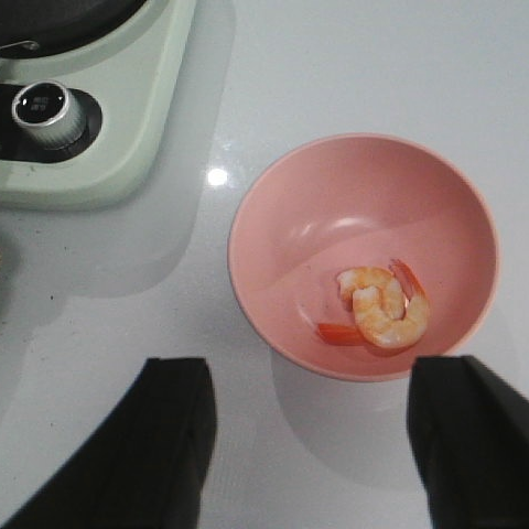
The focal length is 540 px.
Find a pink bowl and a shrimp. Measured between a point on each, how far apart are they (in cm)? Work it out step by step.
Pink bowl: pixel (349, 201), depth ≈ 32.1 cm
Shrimp: pixel (386, 331), depth ≈ 29.1 cm
Gap in the image plane ≈ 7.4 cm
Depth gap = 32.1 − 29.1 = 3.0 cm
Straight-line distance = √(gap in the image plane² + depth gap²) = √(7.4² + 3.0²) = 8.0 cm
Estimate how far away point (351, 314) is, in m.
0.306
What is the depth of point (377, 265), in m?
0.318
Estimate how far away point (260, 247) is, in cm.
29.6
